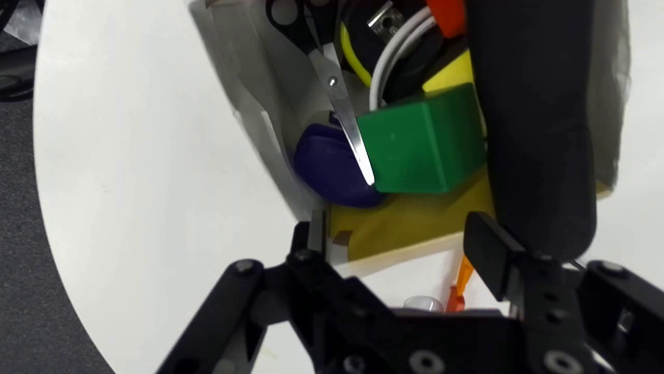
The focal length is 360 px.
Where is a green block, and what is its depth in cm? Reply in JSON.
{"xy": [407, 148], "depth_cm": 19.4}
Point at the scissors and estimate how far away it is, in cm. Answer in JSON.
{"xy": [335, 88], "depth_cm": 22.6}
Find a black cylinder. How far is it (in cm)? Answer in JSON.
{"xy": [537, 130], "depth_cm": 16.8}
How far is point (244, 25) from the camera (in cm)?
23.2
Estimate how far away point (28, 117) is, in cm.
108.7
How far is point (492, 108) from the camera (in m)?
0.173
